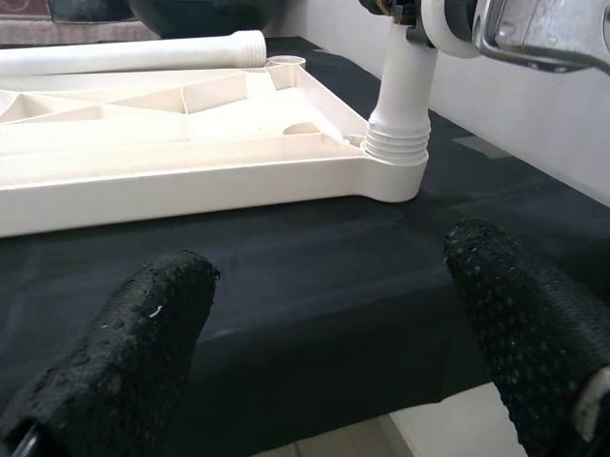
Find the distance between the spot at pixel [188, 188] and the spot at pixel [477, 284]. Use m.
It comes to 0.219 m.

How far does the spot at pixel [477, 284] lie from the point of view of this shot (m)?
That's 0.083 m.

In terms of distance to the camera, which is greater: the spot at pixel [292, 61] or the spot at pixel [567, 294]?
The spot at pixel [292, 61], by depth.

Measure how far the spot at pixel [381, 117] and the spot at pixel [540, 407] are from each other. Use m.
roughly 0.240 m

How far does the camera sit from the spot at pixel [188, 188] (m)?
About 0.266 m from the camera.

What depth would a depth sensor at the camera report for the spot at pixel [381, 117] (m)?
Close to 0.279 m.

What depth does the camera see the spot at pixel [540, 407] at (m)?
Around 0.065 m.

